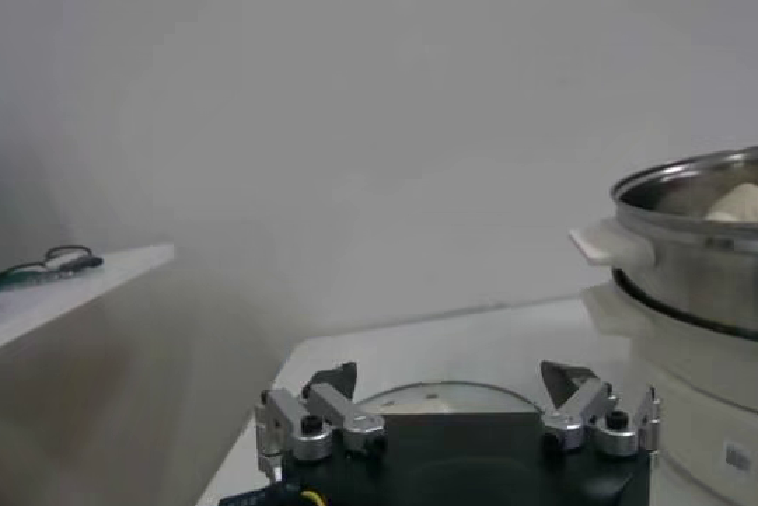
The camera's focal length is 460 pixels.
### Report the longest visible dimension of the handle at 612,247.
close to 6.6 cm

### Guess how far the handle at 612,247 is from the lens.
About 34.6 cm from the camera.

